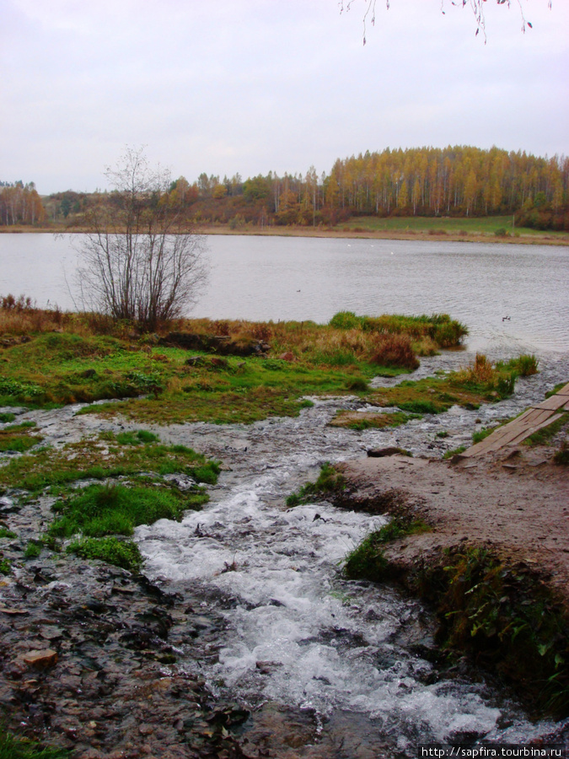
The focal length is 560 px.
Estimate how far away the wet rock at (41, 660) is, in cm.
402.3
